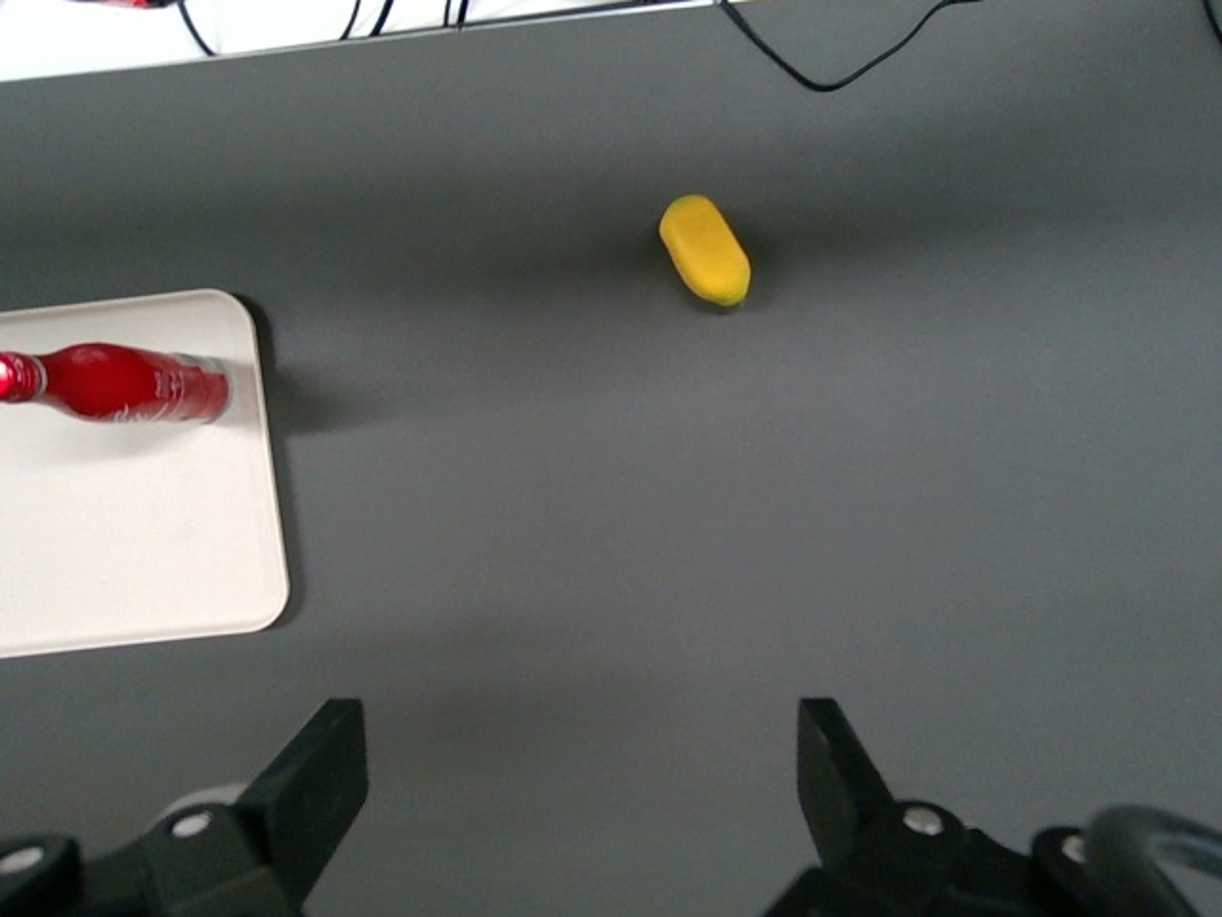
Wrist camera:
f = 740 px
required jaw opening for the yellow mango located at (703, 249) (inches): 1.8
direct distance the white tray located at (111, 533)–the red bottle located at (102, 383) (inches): 7.5
